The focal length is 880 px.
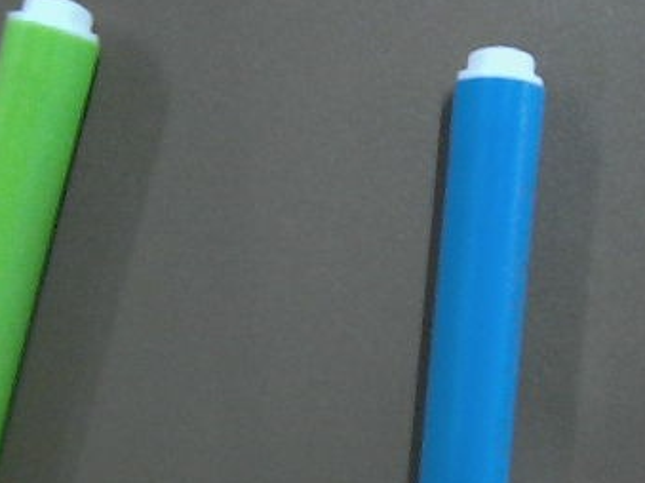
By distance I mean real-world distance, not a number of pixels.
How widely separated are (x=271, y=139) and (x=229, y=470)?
60 millimetres

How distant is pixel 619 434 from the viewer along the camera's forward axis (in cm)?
15.6

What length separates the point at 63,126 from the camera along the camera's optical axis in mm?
157

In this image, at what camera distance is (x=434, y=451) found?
0.15 meters

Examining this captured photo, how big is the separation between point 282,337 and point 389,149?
1.55 inches

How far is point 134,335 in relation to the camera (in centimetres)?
16.5

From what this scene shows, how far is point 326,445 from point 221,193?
1.96 inches

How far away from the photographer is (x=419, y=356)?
16.0 cm

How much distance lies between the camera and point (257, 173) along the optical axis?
162mm

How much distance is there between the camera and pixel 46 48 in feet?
0.50

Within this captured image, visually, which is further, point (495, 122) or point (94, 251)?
point (94, 251)

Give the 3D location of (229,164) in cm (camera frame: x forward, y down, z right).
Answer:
(16.3, -1.4, -1.7)

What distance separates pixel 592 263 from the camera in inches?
6.15

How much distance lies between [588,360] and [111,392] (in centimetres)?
8.7

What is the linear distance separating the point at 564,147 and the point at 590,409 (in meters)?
0.05

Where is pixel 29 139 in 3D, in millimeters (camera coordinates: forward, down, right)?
(153, -17, -49)

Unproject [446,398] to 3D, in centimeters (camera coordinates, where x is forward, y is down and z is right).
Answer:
(14.8, 2.6, 2.1)

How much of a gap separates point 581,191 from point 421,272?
0.108ft

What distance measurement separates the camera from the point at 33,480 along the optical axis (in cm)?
16.7
